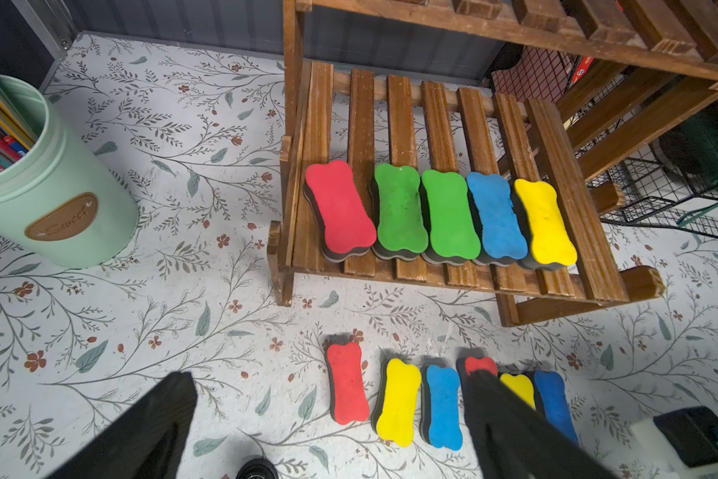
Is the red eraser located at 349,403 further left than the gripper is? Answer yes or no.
No.
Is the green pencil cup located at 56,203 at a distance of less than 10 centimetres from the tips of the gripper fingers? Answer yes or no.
No.
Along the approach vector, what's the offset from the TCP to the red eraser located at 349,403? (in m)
Approx. 0.12 metres.
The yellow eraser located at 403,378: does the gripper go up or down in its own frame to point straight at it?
Down.
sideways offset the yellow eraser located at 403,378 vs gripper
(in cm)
Right by 8 centimetres.
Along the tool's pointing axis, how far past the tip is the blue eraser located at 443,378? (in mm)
Approx. 144 millimetres.
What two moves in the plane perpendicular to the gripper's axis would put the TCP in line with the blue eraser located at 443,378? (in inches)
Right by 5 inches, then down by 8 inches.
